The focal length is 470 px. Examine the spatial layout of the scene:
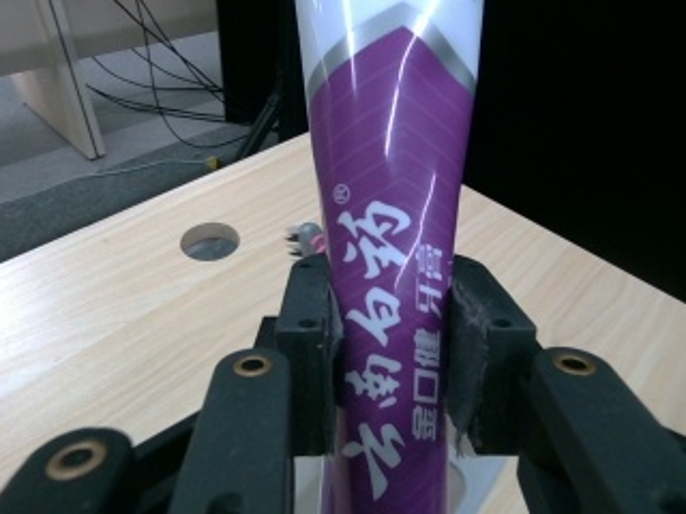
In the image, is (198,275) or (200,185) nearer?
(198,275)

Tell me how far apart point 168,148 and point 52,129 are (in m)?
0.45

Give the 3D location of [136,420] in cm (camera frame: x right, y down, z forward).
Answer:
(-12.4, 9.9, 28.0)

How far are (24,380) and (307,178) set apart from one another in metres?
0.29

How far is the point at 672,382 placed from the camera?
0.33 metres

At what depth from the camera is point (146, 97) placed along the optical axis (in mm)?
1819

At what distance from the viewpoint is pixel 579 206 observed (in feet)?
2.74

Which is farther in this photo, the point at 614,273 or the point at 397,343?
the point at 614,273

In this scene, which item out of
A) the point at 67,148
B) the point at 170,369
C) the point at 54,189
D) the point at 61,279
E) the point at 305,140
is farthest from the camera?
the point at 67,148

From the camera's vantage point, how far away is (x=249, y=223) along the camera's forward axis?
1.377 ft

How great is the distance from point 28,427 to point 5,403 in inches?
0.98

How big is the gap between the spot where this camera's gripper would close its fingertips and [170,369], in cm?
24.0

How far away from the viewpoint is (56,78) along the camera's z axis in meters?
1.37

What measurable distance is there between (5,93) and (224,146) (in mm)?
937

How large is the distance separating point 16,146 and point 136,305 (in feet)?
5.25

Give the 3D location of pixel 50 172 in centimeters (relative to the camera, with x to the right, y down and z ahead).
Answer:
(-93.3, -27.0, 148.4)

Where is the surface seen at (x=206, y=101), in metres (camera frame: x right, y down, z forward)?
(-0.534, -0.611, 1.829)

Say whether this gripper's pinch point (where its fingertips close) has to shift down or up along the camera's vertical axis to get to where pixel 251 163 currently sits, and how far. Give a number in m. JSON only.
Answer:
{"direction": "up", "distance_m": 0.105}

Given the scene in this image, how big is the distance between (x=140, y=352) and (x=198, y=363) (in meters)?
0.04

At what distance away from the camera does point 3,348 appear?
306mm

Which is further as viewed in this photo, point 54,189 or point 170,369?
point 54,189

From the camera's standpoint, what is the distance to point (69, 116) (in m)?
1.47

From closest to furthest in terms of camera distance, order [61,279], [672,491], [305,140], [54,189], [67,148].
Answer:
[672,491] → [61,279] → [305,140] → [54,189] → [67,148]

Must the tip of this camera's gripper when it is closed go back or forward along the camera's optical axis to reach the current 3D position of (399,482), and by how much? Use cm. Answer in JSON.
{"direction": "back", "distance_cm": 3.5}

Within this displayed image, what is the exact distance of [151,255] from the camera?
1.244 ft

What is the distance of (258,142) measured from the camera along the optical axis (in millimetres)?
1461

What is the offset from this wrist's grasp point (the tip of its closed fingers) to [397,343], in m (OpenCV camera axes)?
(-0.002, 0.007, -0.038)
